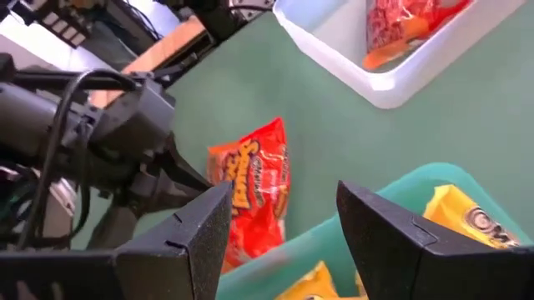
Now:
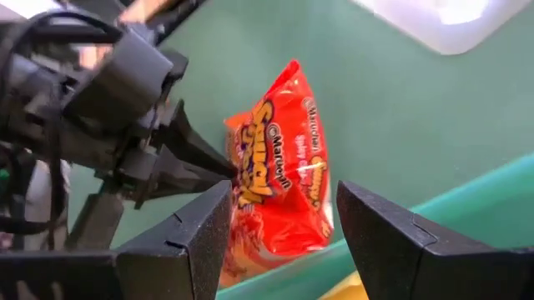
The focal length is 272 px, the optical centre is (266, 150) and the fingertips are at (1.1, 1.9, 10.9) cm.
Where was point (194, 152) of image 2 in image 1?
[183, 174]
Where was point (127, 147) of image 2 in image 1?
[134, 171]
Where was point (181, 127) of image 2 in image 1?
[172, 154]
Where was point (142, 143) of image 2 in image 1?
[142, 167]
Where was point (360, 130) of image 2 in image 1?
[317, 164]
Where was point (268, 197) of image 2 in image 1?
[246, 209]
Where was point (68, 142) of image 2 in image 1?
[91, 167]
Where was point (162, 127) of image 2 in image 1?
[157, 154]
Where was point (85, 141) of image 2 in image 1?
[102, 166]
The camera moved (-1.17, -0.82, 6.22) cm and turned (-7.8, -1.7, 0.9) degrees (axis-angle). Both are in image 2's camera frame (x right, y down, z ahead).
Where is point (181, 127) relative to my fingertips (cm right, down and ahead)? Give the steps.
In image 1: (172, 154)
Lens distortion: small
With the camera's turn undone = (172, 154) rotated by (7.8, 1.7, -0.9) degrees = (180, 118)
Shift in y = 118 - 127 = -9 px, too small to triangulate
Depth: about 23.8 cm
Right of the camera = (x - centre x) * depth / focal length = (181 - 266) * 23.8 / 272 = -7.4 cm
Down from the camera = (y - centre y) * depth / focal length = (127 - 150) * 23.8 / 272 = -2.0 cm
Offset = (right, down, depth) - fingertips = (-7.4, -2.0, 23.8) - (1.1, 1.9, 10.9) = (-8.5, -3.9, 12.9) cm
Between the fingers? no
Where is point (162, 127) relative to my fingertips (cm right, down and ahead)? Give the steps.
In image 1: (157, 154)
Lens distortion: small
With the camera's turn undone = (157, 154) rotated by (7.8, 1.7, -0.9) degrees = (165, 119)
Shift in y = 119 - 127 = -8 px, too small to triangulate
Depth: about 22.7 cm
Right of the camera = (x - centre x) * depth / focal length = (162 - 266) * 22.7 / 272 = -8.7 cm
Down from the camera = (y - centre y) * depth / focal length = (127 - 150) * 22.7 / 272 = -1.9 cm
Offset = (right, down, depth) - fingertips = (-8.7, -1.9, 22.7) - (1.1, 1.9, 10.9) = (-9.8, -3.8, 11.8) cm
Between the fingers? no
